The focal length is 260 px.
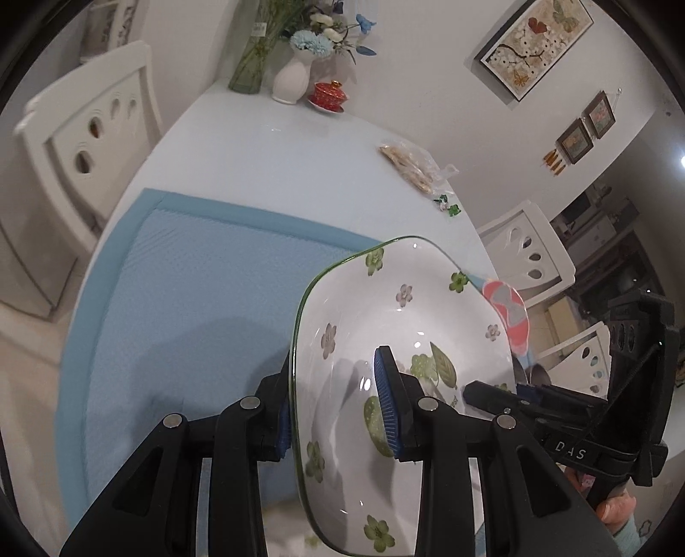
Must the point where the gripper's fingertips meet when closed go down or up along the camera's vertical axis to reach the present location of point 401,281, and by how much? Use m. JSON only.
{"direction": "up", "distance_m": 0.037}

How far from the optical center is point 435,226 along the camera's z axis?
55.2 cm

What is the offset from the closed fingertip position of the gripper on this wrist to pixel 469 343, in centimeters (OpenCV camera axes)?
(9.7, 0.9, 4.8)

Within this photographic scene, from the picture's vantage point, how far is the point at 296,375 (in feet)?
0.318

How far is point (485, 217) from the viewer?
123.2cm

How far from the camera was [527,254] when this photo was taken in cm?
75.6

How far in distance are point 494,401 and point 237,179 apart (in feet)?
1.328

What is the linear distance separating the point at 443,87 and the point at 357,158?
0.493 m

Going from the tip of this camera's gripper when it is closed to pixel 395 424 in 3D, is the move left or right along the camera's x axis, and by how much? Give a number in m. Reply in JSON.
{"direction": "right", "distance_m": 0.018}

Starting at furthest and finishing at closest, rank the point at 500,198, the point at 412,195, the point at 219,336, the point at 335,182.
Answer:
the point at 500,198 > the point at 412,195 > the point at 335,182 > the point at 219,336

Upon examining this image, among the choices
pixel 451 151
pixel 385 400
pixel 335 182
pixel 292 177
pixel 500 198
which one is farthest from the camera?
pixel 500 198

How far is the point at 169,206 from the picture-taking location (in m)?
0.259

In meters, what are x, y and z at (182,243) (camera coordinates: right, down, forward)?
(-0.172, -0.047, 0.248)

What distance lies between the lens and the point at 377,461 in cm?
11.5

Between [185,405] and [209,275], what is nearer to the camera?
[185,405]

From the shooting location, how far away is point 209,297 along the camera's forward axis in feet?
0.775

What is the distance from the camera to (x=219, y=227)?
0.280 metres

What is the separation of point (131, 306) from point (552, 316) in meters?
3.844

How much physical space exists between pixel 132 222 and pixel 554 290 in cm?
103.5

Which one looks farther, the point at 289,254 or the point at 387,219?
the point at 387,219

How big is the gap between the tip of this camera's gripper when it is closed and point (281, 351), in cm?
13.2

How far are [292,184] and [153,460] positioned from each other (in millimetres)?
409

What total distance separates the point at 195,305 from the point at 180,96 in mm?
568

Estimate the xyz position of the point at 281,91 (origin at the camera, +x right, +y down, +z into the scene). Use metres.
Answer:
(-0.153, -0.513, 0.543)

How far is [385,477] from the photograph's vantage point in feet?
0.363

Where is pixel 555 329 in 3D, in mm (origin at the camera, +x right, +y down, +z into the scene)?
(2781, 561, 2511)
